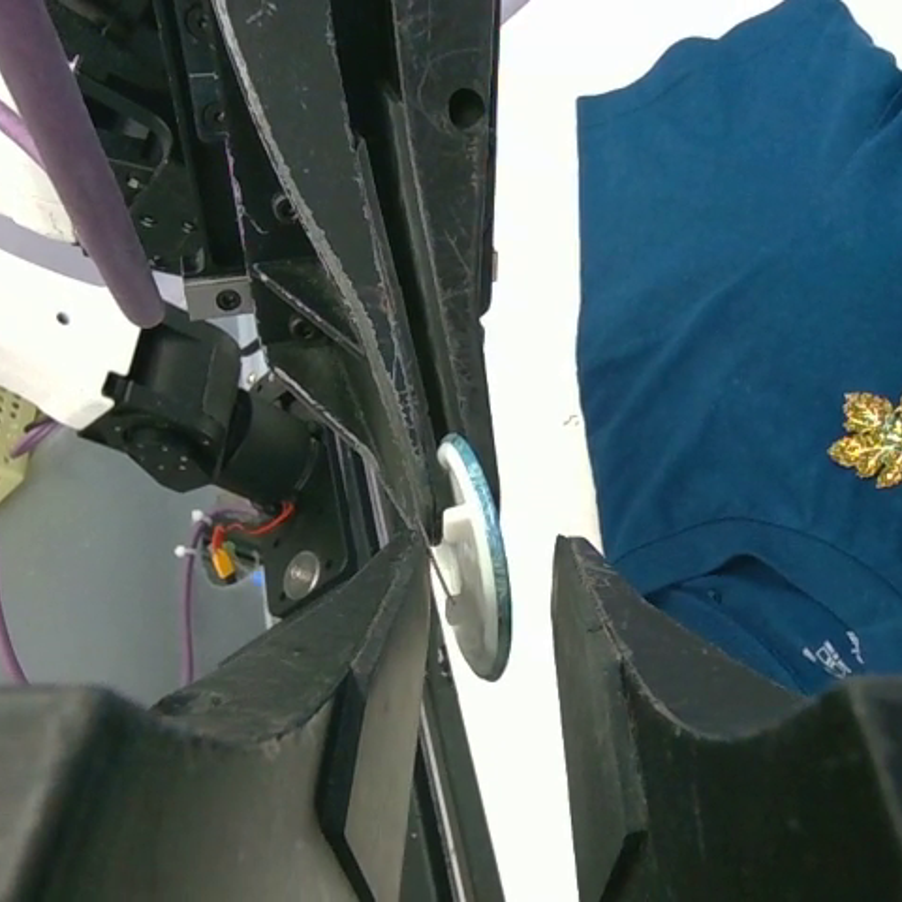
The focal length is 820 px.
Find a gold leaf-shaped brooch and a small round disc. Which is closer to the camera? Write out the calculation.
Gold leaf-shaped brooch: at (882, 436), depth ≈ 32.4 cm
Small round disc: at (474, 536), depth ≈ 13.0 cm
Comparison: 13.0 < 32.4
Answer: small round disc
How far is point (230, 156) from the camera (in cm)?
17.0
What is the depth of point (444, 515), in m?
0.14
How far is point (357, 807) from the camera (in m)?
0.07
